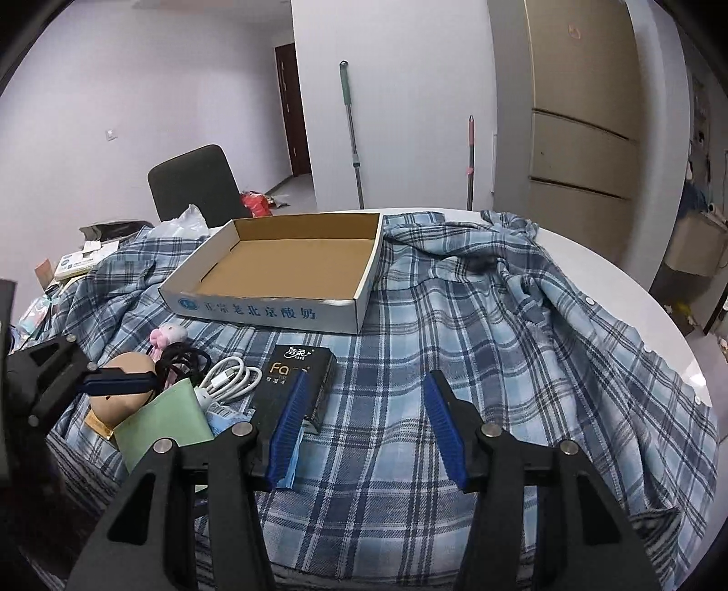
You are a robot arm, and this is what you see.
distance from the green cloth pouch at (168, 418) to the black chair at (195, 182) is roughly 110.1 cm
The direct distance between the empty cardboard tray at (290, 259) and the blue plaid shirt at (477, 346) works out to 25.8 cm.
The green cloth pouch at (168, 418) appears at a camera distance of 14.1 cm.
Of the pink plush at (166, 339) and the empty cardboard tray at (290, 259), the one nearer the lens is the pink plush.
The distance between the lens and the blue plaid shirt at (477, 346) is 22.2 cm.
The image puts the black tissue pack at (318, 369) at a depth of 19.8 cm.
